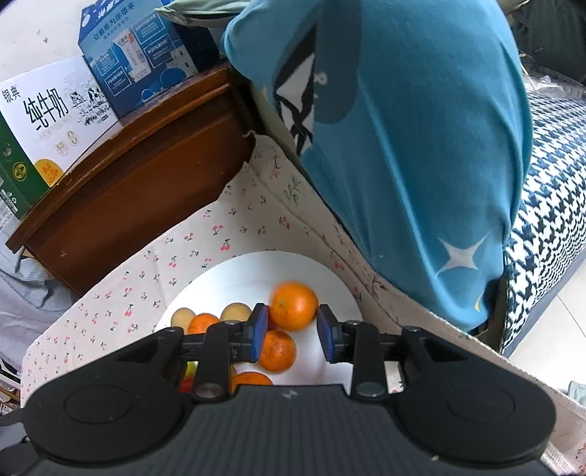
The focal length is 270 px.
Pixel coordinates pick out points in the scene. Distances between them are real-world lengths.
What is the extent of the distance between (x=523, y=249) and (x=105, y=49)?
69.5 cm

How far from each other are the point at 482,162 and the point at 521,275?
126mm

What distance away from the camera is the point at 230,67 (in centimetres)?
26.4

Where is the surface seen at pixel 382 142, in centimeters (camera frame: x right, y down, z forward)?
(3.0, -3.3, 8.0)

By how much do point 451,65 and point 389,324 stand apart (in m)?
0.154

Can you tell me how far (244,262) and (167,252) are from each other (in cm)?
13.6

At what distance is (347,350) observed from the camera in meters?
0.096

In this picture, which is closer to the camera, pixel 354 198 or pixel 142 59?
pixel 354 198

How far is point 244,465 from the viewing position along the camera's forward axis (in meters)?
0.035

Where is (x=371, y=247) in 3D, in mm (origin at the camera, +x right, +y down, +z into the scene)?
(41, 1, 133)

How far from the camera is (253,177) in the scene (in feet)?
1.060

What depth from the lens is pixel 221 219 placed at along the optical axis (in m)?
0.346

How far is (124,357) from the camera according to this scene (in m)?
0.067

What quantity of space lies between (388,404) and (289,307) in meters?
0.092

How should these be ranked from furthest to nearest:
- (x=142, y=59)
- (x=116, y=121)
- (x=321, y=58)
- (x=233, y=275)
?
1. (x=116, y=121)
2. (x=142, y=59)
3. (x=233, y=275)
4. (x=321, y=58)

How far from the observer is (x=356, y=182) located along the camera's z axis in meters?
0.114

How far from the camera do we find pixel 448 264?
0.102 m

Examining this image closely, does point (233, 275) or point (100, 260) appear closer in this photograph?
point (233, 275)

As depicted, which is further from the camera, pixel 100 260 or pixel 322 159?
pixel 100 260

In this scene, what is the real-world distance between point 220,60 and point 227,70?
0.206 m

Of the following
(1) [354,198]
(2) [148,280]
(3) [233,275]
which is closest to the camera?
(1) [354,198]

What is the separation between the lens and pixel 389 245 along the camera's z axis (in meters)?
0.115

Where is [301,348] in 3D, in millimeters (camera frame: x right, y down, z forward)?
(9, 77, 197)
